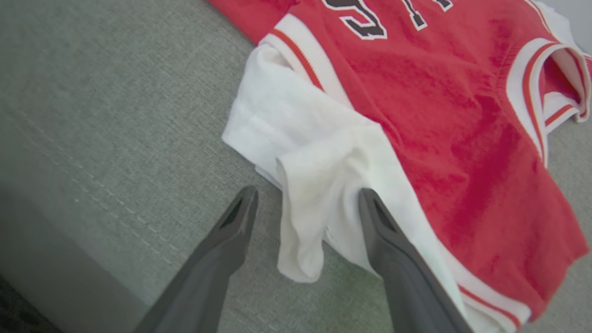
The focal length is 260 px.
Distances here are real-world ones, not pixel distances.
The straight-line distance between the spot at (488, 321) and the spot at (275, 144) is 4.6 in.
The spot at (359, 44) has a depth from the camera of 5.4 in.
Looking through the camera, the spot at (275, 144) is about 4.4 in away.
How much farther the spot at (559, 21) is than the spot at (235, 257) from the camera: 5.2 in.
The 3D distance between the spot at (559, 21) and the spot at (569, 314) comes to 10.0 in.
